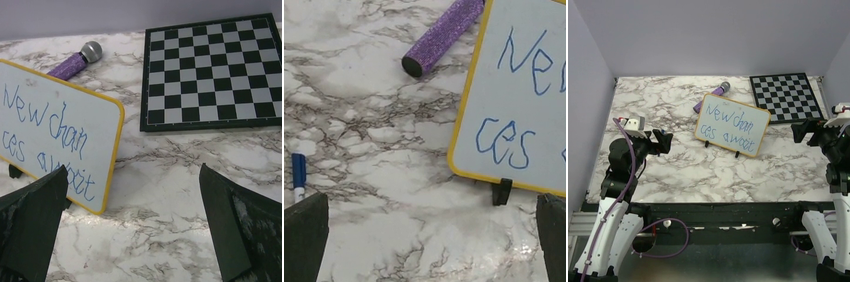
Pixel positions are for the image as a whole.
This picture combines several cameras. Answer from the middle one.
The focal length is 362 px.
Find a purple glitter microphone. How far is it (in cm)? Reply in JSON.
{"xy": [445, 33], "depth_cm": 50.3}
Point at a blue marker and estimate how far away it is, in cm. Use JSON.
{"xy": [298, 177], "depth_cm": 37.1}
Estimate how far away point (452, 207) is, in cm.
41.2
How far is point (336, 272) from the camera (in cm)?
34.4
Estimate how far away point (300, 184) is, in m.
0.369
